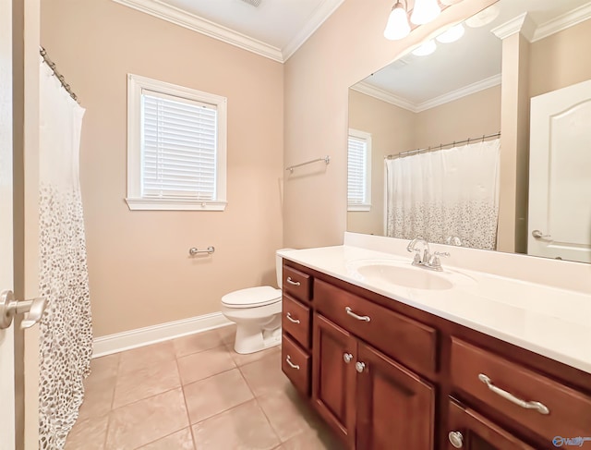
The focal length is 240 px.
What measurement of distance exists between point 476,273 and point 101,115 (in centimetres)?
256

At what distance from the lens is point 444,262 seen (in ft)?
3.92

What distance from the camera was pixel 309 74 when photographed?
2.12 m

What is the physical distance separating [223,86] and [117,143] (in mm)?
1039

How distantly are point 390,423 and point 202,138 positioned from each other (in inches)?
89.8

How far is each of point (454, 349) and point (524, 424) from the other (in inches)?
6.7

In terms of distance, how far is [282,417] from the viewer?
130 centimetres

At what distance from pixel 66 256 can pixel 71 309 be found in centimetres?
31

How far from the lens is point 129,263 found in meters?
1.91

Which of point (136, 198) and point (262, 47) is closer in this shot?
point (136, 198)

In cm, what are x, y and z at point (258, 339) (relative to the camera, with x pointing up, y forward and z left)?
(-92, 192, 30)

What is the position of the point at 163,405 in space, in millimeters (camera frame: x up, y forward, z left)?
(-1035, 1369, 756)

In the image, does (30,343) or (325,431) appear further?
(325,431)

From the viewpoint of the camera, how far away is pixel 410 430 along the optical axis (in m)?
0.75

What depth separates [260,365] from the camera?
173cm

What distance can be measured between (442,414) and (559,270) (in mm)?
669

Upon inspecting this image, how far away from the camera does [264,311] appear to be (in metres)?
1.80

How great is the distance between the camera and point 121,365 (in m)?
1.72

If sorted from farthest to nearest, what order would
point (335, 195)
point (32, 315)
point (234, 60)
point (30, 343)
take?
point (234, 60) > point (335, 195) > point (30, 343) > point (32, 315)

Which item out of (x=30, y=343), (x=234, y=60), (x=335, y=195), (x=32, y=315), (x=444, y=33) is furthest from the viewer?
(x=234, y=60)

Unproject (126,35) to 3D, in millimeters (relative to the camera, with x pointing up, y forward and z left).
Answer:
(1455, 1832, 1303)

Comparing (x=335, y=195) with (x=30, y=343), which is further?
(x=335, y=195)

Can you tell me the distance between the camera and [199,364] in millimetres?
1742
